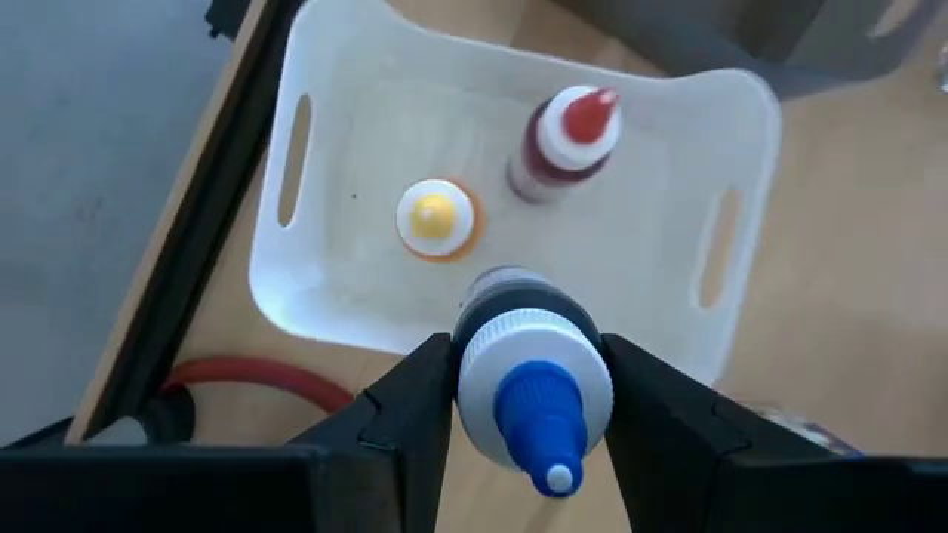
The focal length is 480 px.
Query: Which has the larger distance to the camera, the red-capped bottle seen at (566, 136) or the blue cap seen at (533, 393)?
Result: The red-capped bottle.
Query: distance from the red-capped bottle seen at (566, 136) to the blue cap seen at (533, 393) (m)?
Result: 0.11 m.
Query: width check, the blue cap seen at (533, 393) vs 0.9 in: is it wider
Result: Nope.
